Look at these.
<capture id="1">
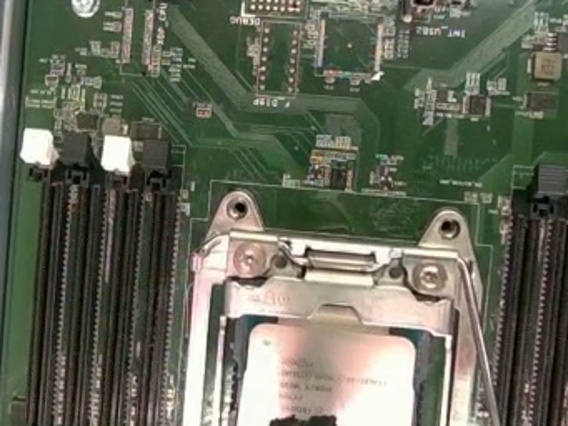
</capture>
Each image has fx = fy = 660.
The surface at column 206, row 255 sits 17.6 centimeters from the camera.
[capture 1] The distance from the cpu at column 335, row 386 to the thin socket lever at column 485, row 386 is 4.0 centimeters.
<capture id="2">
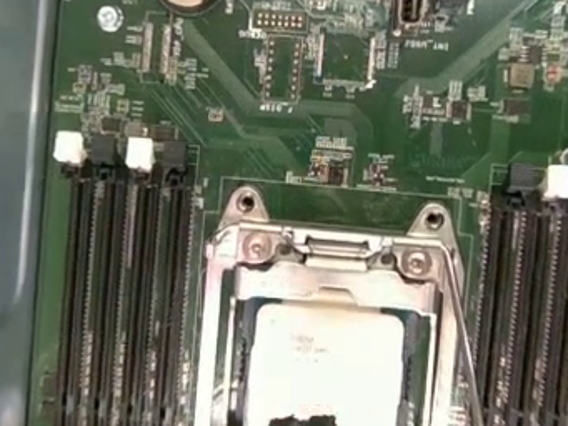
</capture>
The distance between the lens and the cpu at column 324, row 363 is 19.4 centimeters.
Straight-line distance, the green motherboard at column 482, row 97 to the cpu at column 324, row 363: 9.0 centimeters.
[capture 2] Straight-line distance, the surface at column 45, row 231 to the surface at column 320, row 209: 8.4 centimeters.
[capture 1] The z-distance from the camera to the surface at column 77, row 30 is 17.6 centimeters.
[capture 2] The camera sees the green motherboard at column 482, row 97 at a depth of 19.4 centimeters.
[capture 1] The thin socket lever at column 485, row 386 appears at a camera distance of 17.7 centimeters.
